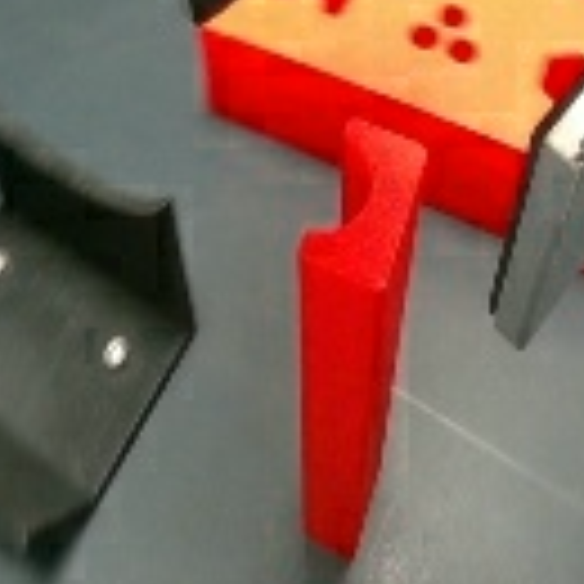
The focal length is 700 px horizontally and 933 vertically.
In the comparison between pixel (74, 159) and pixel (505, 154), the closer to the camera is pixel (505, 154).
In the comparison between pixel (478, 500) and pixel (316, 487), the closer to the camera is pixel (316, 487).
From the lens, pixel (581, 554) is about 28.9 cm away.
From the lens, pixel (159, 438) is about 31.8 cm away.
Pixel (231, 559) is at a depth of 29.4 cm.
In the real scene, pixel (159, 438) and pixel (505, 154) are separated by 18.7 cm, point to point.
